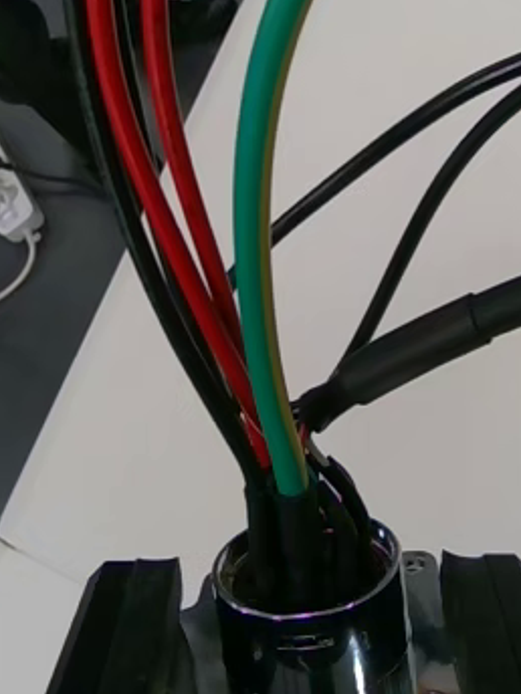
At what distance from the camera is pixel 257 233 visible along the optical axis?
0.303 feet

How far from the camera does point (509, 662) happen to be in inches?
3.50

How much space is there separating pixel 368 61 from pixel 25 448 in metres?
1.01

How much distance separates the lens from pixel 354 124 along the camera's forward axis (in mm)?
382

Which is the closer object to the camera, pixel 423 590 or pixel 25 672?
pixel 423 590

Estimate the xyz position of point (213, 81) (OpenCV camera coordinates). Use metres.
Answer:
(-0.026, -0.146, 0.422)

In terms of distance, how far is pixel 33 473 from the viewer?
1.277 ft

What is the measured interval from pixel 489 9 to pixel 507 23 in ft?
0.04

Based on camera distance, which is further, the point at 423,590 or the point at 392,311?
the point at 392,311

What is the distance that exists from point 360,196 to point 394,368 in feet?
0.93

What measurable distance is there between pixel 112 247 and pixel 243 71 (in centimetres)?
95.0

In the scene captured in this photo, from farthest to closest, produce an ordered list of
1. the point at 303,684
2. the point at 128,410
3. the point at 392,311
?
1. the point at 128,410
2. the point at 392,311
3. the point at 303,684

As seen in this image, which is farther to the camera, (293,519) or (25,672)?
(25,672)

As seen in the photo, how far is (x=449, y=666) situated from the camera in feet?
0.33

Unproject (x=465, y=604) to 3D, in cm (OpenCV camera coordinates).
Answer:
(2.5, 3.1, 9.9)

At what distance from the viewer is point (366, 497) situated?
0.33 m

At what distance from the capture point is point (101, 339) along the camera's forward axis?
1.301 feet

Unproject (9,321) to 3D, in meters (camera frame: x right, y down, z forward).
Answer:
(-0.413, -0.047, 1.358)

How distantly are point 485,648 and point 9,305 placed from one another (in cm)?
135.7

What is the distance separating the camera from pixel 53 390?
128.2 centimetres

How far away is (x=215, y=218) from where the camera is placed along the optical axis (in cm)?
39.6

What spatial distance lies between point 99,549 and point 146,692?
0.29 meters

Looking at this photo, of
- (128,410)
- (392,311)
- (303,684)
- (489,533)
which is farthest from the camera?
(128,410)
